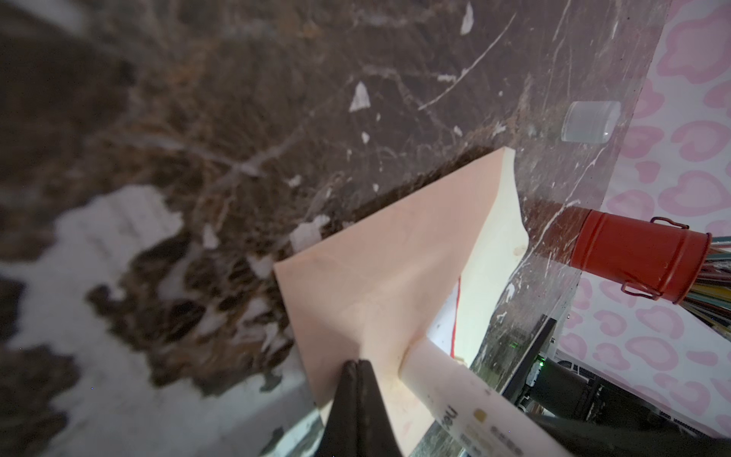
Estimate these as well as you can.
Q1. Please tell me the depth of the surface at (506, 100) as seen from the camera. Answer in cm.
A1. Roughly 11.8 cm

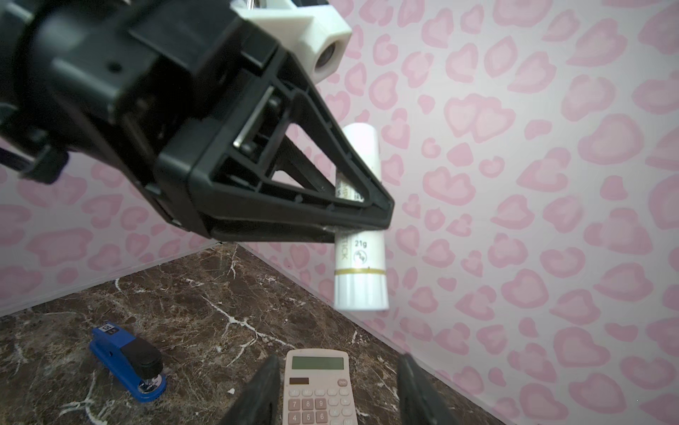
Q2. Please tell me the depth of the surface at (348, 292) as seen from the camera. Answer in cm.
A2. Roughly 10.5 cm

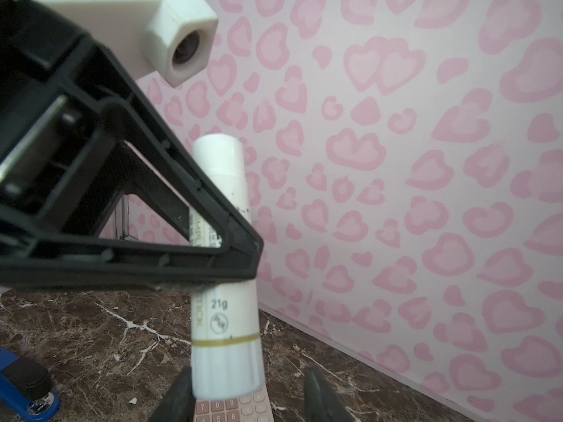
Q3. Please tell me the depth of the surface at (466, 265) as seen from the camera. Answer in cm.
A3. Roughly 46.9 cm

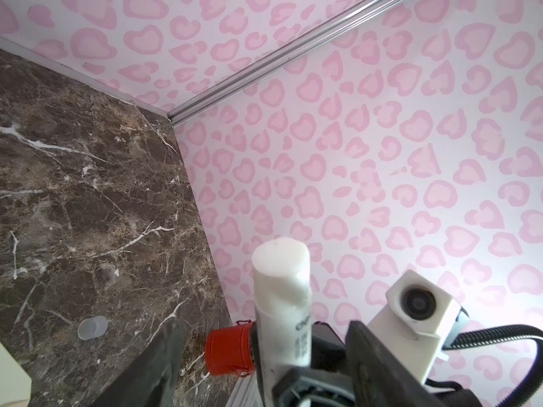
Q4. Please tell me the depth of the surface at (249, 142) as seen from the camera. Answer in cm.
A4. Roughly 67.9 cm

